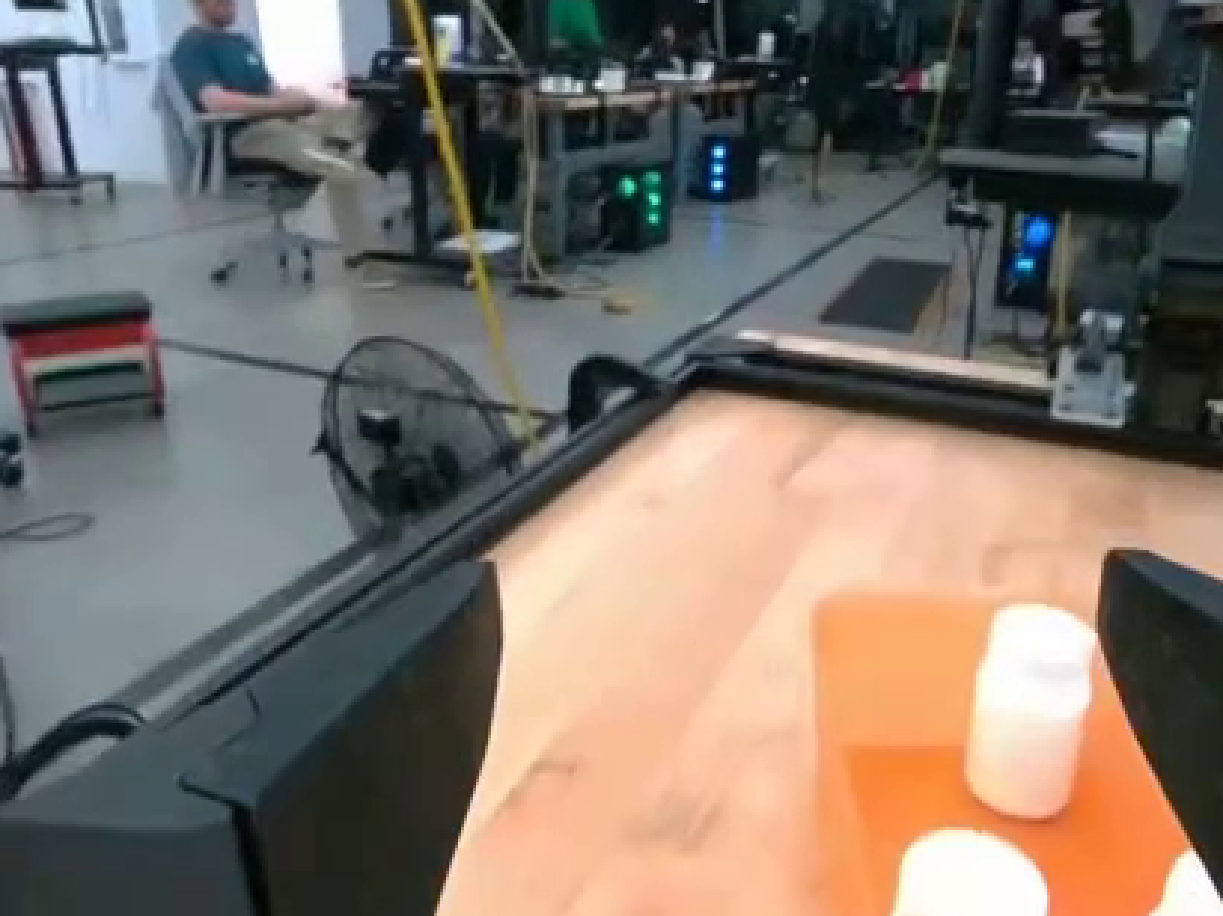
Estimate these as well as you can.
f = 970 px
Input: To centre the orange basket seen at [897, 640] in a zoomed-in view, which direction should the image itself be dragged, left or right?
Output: left
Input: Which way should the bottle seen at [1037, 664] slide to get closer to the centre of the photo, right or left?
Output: left
